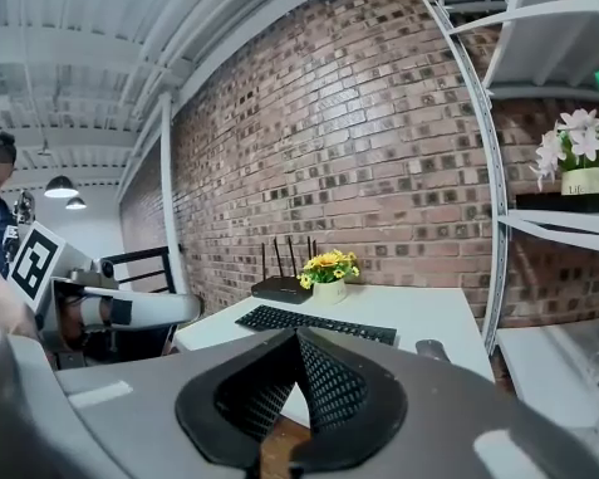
The 3D distance between the surface at [318, 63] and the surface at [420, 311] comes to 111.9 cm.
The front-to-back separation from the mouse at [432, 352] back to the surface at [318, 63] is 41.0 cm.
The distance from the camera to the surface at [192, 291] is 172.6 cm.
